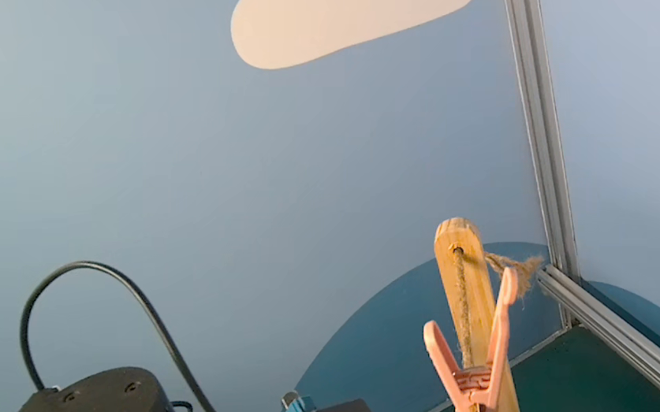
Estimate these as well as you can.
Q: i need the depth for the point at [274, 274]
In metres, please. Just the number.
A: 0.691
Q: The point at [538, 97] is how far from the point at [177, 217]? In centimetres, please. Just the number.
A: 46.3
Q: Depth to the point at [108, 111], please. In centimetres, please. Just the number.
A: 60.8
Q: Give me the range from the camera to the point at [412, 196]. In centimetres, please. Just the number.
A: 70.0
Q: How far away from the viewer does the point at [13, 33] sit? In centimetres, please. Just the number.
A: 57.8
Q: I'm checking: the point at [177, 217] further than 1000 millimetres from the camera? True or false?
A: False.
